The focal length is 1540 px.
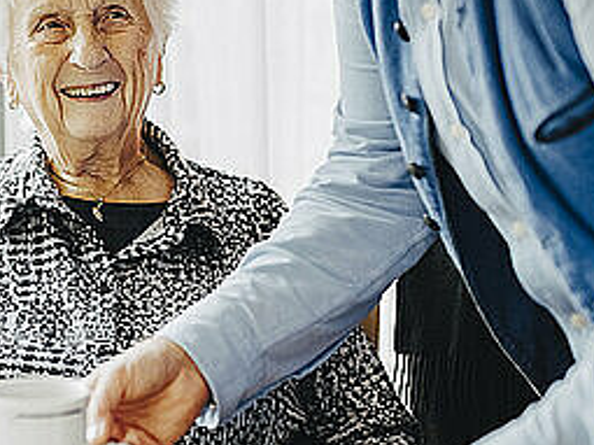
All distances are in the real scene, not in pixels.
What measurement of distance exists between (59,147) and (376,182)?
0.69 meters

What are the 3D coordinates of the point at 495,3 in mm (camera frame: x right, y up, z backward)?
(142, 157, -1109)

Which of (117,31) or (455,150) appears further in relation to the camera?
(117,31)

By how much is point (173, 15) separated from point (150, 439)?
2.81 ft

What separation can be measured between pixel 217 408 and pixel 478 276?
0.26m

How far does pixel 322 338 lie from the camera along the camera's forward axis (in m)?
1.45

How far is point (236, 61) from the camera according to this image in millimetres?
2886

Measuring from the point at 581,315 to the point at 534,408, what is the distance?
0.62ft

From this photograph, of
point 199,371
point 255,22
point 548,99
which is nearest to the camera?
point 548,99

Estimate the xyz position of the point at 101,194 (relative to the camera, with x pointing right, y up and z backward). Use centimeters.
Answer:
(-26, 4, -206)

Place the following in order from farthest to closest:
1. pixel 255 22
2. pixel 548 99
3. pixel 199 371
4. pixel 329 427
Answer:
pixel 255 22 > pixel 329 427 > pixel 199 371 > pixel 548 99

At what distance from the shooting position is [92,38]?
2013 millimetres

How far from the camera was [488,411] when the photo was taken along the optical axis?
2.14 m

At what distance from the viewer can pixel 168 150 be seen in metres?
2.08

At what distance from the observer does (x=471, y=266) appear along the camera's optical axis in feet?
4.43

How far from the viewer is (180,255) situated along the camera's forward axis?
1.93 metres

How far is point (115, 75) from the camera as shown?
202 cm

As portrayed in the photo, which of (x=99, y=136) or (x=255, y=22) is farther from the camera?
(x=255, y=22)

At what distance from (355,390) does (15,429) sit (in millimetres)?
620

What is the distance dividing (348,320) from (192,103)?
148 cm

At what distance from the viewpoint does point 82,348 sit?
72.6 inches

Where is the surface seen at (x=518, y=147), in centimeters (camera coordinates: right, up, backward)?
(16, 5, -113)

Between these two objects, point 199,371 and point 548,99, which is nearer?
point 548,99
